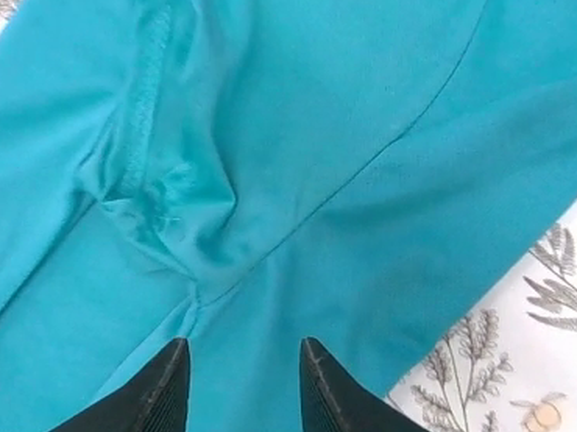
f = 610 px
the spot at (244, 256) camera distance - 248 mm
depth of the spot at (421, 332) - 241 mm
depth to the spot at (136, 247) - 257 mm
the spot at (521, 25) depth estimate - 239 mm
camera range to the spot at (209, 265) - 249 mm
